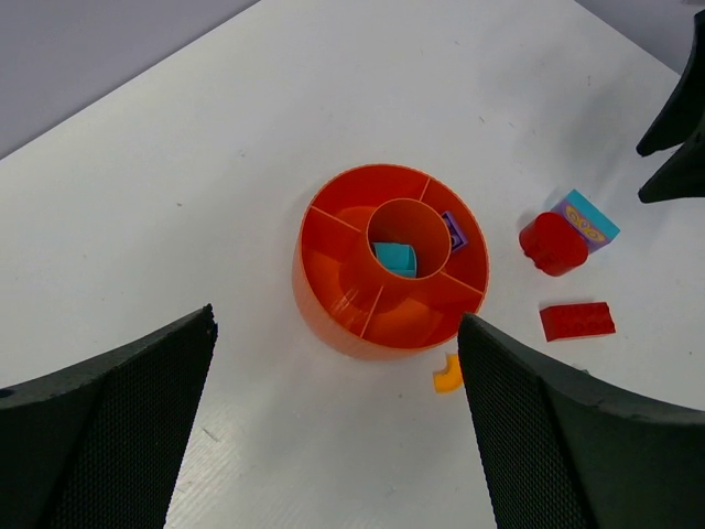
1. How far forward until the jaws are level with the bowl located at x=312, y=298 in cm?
9.0 centimetres.
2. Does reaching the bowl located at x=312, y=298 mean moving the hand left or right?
Left.
